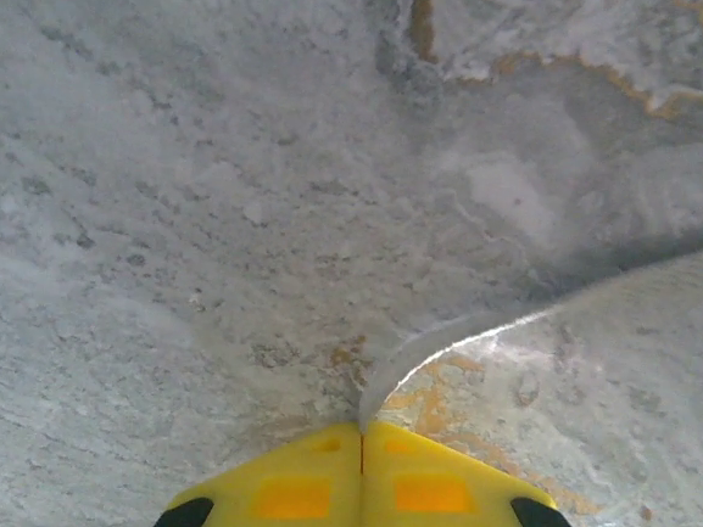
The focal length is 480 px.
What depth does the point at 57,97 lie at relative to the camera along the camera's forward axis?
0.220ft

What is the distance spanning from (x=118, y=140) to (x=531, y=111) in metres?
0.060

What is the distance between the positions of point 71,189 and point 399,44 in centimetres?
5.3

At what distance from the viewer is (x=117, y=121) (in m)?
0.069

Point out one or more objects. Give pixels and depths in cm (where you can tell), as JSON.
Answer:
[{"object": "white lace", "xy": [447, 336]}, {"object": "tabletop", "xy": [204, 161], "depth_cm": 7.1}]

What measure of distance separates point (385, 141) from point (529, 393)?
0.055m

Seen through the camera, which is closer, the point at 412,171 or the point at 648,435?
the point at 412,171

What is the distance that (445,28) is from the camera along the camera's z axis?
0.213ft

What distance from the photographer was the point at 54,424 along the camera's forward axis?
0.090 meters

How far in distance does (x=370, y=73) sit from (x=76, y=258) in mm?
55

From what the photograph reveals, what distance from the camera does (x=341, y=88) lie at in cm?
6.8

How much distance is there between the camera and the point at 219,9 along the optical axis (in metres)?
0.063

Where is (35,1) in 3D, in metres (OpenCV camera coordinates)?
(-0.041, -0.034, 0.062)

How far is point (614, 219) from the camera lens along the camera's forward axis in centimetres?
7.6

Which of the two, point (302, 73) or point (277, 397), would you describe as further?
point (277, 397)

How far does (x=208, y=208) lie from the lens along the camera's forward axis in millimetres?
74

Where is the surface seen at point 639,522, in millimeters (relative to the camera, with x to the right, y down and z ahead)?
(65, 58, 105)
